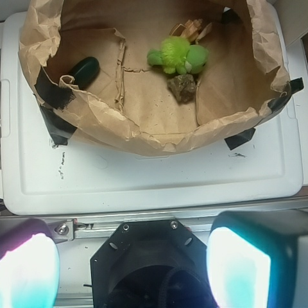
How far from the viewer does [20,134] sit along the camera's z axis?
0.864 ft

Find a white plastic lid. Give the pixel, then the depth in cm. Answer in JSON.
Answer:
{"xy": [154, 186], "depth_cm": 27.7}

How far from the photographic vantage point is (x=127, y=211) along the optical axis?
27.3 centimetres

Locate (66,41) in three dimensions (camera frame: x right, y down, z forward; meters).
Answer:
(-0.118, -0.155, 0.275)

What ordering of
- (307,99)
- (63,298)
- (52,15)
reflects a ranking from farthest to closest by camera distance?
(307,99) > (63,298) > (52,15)

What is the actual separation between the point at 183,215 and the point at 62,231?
15.9 centimetres

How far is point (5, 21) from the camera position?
10.83 inches

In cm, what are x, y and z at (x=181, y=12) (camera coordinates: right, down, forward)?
(4.0, -19.9, 29.4)

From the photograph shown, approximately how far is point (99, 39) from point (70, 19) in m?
0.046

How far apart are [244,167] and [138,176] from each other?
0.461 ft

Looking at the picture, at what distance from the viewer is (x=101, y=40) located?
0.925 ft

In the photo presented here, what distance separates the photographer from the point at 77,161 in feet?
0.883

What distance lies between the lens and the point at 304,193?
0.302 m

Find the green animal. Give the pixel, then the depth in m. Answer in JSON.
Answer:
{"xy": [179, 56], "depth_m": 0.260}

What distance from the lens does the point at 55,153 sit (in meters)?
0.267

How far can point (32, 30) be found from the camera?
0.171m

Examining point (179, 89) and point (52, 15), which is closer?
point (52, 15)

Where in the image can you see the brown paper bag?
(122, 122)

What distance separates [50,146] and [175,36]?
0.214m

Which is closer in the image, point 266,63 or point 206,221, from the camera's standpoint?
point 266,63

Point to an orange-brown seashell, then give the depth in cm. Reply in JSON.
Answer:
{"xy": [192, 29], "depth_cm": 27.9}
